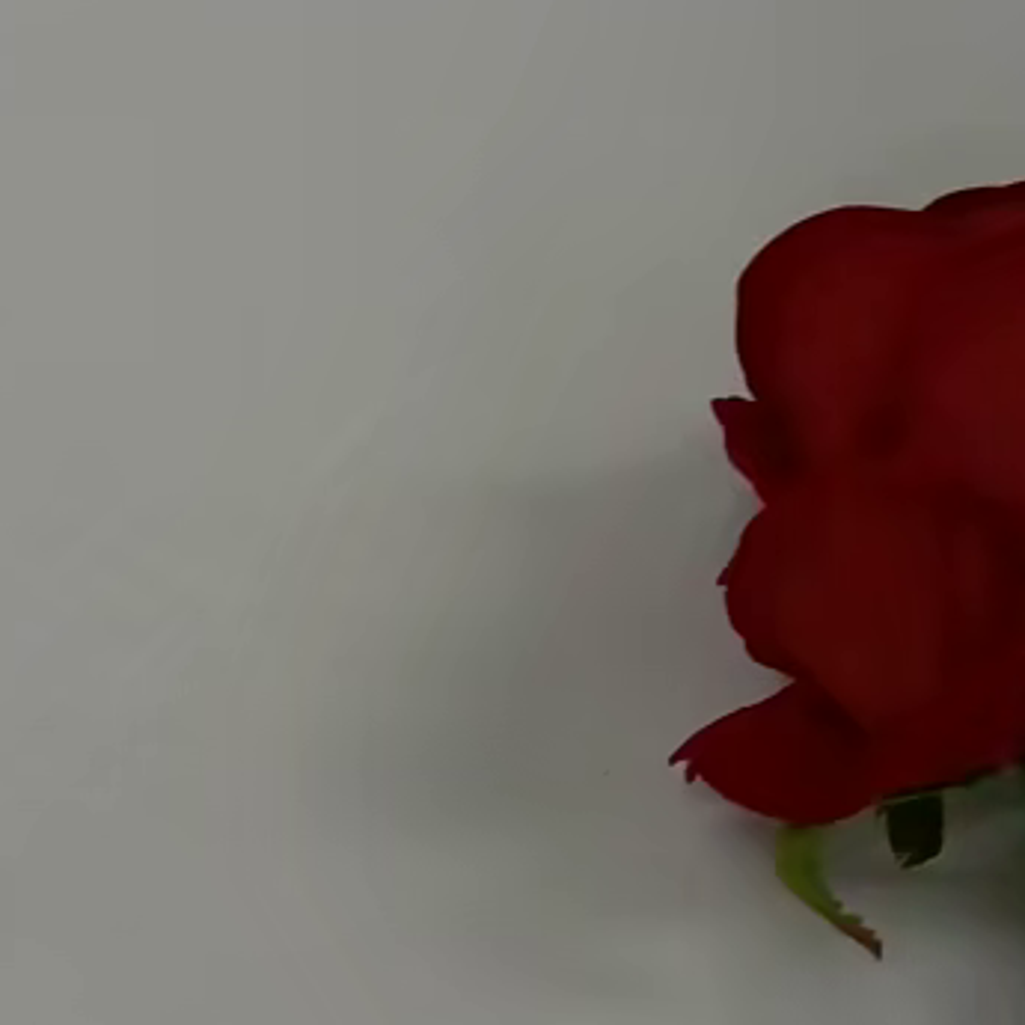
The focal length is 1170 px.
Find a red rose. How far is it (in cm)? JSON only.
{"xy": [967, 479], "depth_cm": 10.9}
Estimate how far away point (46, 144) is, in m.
0.183
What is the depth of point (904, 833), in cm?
16.2
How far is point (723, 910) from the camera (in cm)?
17.1
